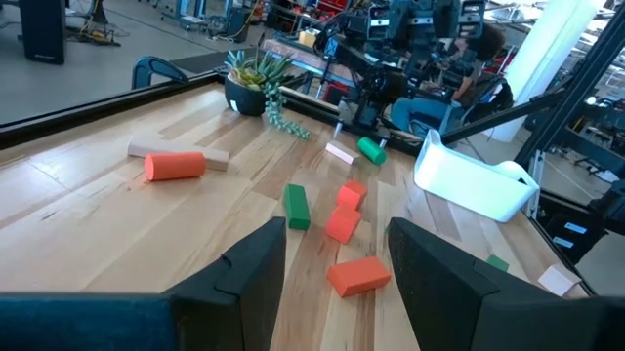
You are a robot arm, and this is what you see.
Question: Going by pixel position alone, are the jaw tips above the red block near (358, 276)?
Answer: Yes.

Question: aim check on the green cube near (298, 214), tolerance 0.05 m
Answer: No.

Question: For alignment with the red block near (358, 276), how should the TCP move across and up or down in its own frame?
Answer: 0.033 m right, 0.141 m down.

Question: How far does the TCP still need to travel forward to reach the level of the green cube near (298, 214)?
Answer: 0.235 m.

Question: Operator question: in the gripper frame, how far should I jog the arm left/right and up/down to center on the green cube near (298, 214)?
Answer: 0.029 m left, 0.110 m down.

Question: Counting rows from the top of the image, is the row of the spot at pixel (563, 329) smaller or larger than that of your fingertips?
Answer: Larger.

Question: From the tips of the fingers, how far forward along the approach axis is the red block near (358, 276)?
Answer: 0.162 m.

